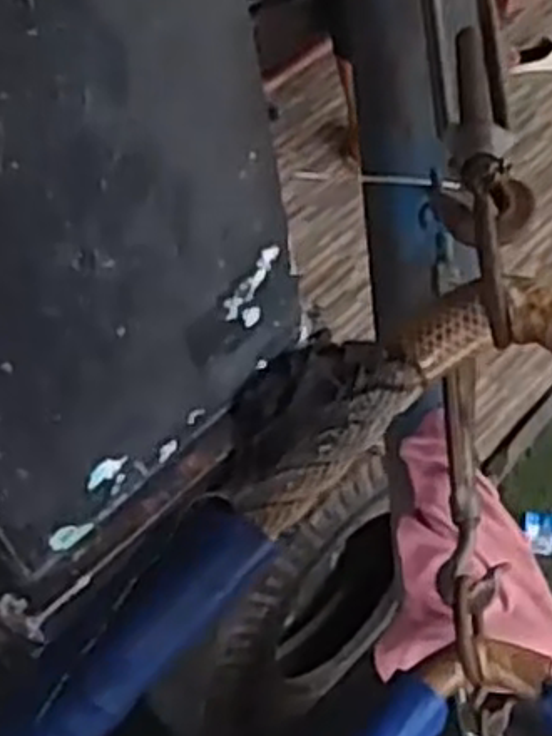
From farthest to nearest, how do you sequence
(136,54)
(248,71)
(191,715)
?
(191,715) > (248,71) > (136,54)

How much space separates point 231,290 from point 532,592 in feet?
2.506

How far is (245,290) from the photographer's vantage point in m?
1.692

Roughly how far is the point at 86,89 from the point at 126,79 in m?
0.055

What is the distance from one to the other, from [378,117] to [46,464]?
0.817m

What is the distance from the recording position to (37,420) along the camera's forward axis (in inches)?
58.65

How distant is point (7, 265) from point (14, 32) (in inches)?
10.63

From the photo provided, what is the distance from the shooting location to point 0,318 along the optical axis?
1.364 meters

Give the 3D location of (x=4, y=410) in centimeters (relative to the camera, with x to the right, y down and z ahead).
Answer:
(-34.2, 5.9, 144.0)

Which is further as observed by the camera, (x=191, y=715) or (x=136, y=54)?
(x=191, y=715)

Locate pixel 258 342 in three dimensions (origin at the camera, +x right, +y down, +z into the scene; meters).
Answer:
(-0.025, -0.039, 1.778)

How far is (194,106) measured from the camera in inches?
55.67

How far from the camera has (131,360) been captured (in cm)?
155.5

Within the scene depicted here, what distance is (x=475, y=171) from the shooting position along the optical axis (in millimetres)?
521

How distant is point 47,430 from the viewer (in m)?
1.512

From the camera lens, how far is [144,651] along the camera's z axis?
1.360 feet

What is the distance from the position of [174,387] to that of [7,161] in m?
0.506

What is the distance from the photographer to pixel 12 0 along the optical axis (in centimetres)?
116.5

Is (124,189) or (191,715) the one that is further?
(191,715)

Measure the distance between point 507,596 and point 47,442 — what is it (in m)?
0.727

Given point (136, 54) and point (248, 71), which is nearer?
point (136, 54)

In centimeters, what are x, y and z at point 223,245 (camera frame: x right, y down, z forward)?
(-7.1, -17.4, 159.7)

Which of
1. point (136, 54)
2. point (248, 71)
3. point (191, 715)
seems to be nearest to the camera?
point (136, 54)
